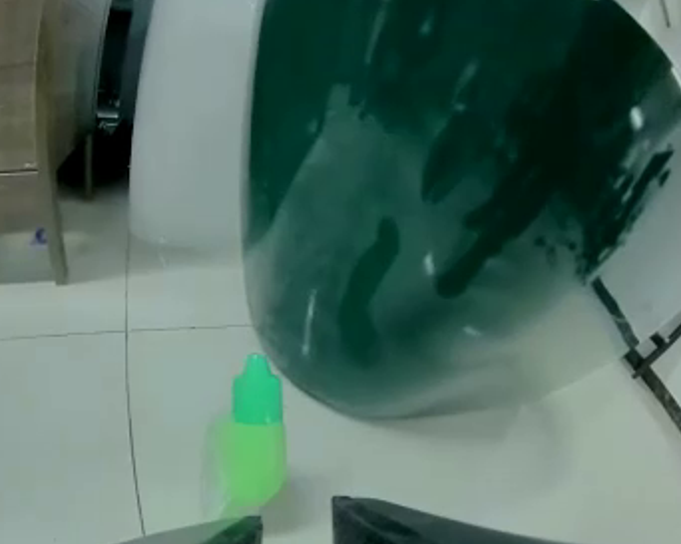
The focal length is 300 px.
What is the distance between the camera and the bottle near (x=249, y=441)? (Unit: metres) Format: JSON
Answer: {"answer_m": 0.145}
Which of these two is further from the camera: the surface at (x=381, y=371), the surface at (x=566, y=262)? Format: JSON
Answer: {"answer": "surface at (x=381, y=371)"}
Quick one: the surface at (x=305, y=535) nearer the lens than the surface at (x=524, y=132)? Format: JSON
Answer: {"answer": false}
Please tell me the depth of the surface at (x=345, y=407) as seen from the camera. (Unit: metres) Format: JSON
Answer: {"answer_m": 0.405}
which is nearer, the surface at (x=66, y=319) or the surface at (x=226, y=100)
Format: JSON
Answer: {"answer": "surface at (x=66, y=319)"}
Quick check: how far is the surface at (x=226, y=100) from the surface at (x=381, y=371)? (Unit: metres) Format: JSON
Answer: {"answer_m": 0.538}
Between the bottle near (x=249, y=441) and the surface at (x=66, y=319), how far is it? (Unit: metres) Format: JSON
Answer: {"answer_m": 0.424}
